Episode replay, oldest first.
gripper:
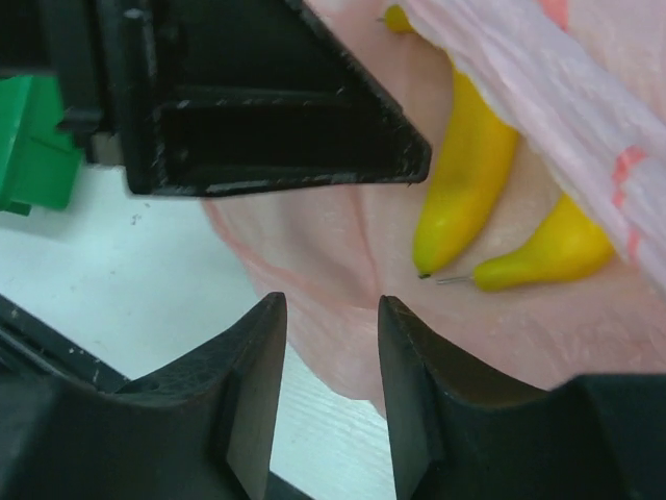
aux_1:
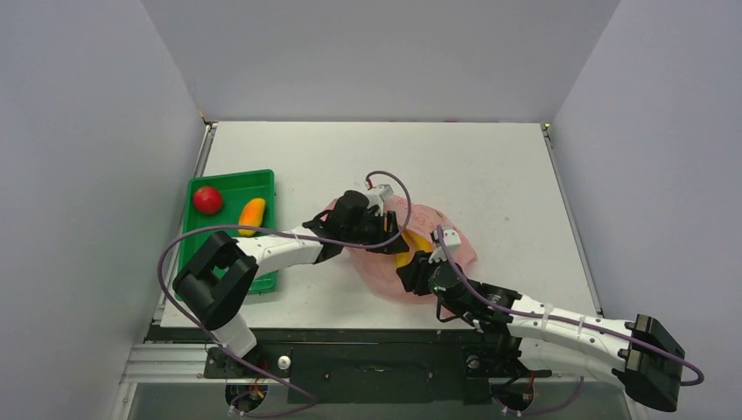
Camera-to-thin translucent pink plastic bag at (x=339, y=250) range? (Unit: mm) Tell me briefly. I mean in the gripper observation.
Around 271 millimetres.
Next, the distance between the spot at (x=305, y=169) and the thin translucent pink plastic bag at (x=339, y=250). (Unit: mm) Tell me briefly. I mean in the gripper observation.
Roughly 139 millimetres.
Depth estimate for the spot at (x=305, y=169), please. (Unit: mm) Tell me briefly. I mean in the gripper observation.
Approximately 134 millimetres.
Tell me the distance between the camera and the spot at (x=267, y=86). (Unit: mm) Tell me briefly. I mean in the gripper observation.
Around 123 millimetres.
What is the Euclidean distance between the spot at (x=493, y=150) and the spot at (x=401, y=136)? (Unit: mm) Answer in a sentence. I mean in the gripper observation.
It comes to 113 millimetres.
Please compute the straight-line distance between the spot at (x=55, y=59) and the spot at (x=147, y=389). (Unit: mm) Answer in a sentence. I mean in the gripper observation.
It's about 88 millimetres.
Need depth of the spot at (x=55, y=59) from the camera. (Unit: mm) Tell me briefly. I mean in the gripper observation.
Approximately 111 millimetres.
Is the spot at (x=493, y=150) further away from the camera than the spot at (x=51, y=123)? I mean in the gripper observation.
No
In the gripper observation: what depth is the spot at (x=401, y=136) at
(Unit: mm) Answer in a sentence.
The depth is 135 millimetres.
